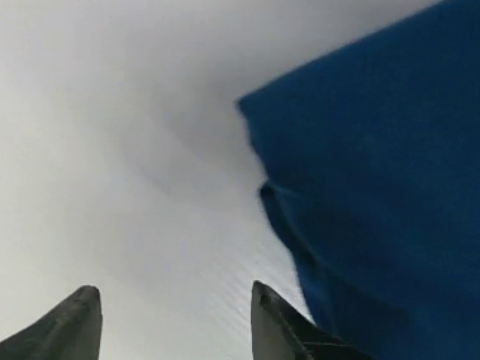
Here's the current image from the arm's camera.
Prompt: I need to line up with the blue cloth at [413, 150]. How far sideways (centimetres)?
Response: Should be 6.7 centimetres right.

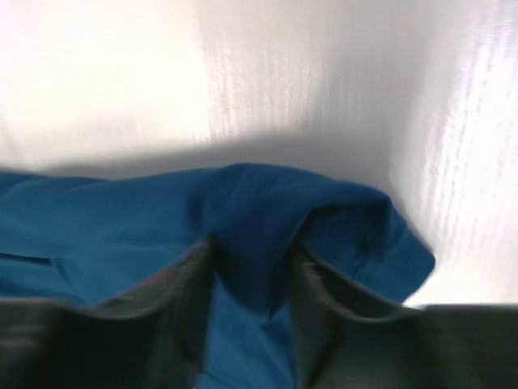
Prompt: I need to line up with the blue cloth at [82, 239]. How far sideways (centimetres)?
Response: Should be 10.6 centimetres left.

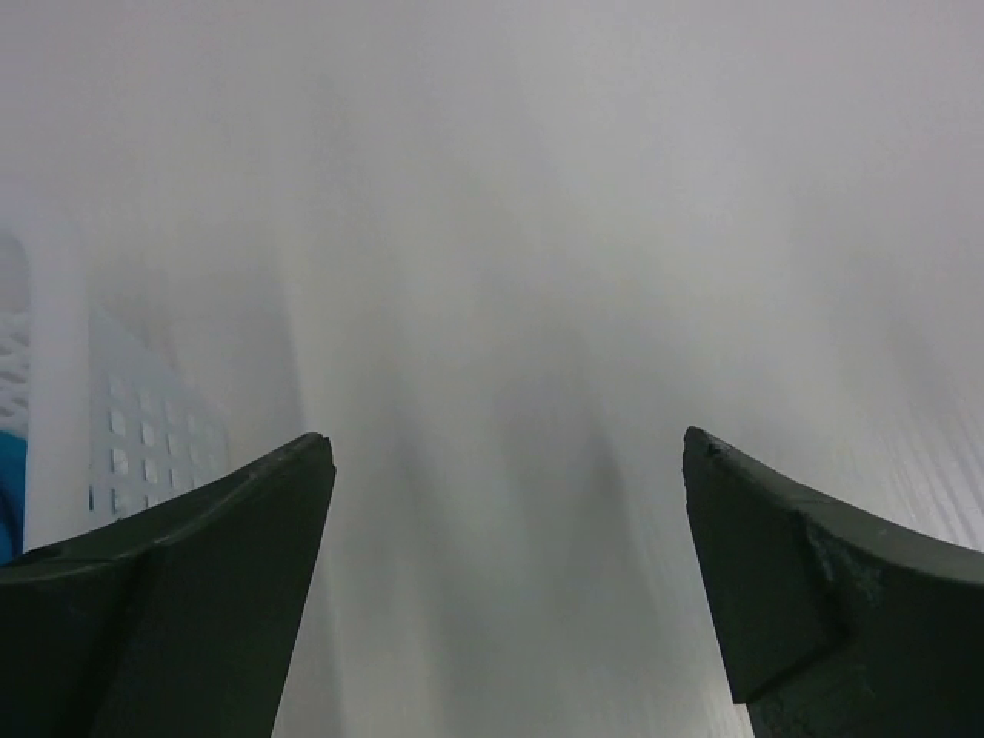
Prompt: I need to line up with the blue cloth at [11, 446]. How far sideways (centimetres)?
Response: Should be 17.8 centimetres left.

